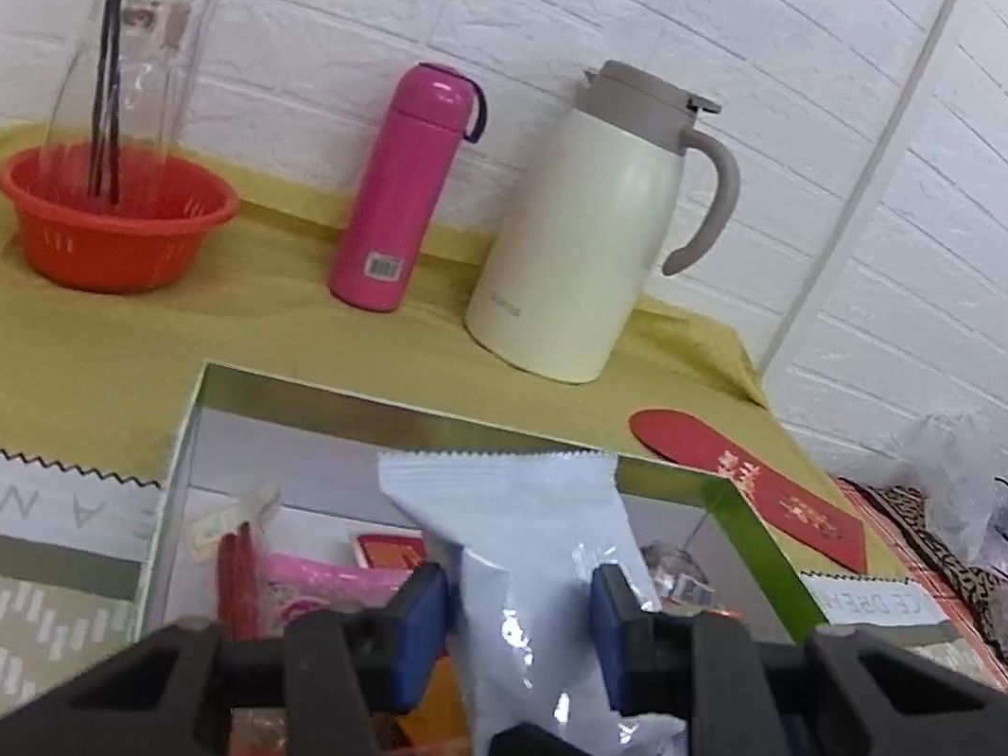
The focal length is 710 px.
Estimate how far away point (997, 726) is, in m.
0.060
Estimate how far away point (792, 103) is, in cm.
64.3
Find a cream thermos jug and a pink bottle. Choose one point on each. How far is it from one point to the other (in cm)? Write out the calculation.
Cream thermos jug: at (582, 233), depth ≈ 53.9 cm
Pink bottle: at (429, 114), depth ≈ 49.1 cm
Difference across the image ≈ 14.2 cm
Depth difference = 53.9 − 49.1 = 4.8 cm
Straight-line distance = √(difference across the image² + depth difference²) = √(14.2² + 4.8²) = 15.0 cm
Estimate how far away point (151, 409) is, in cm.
33.1
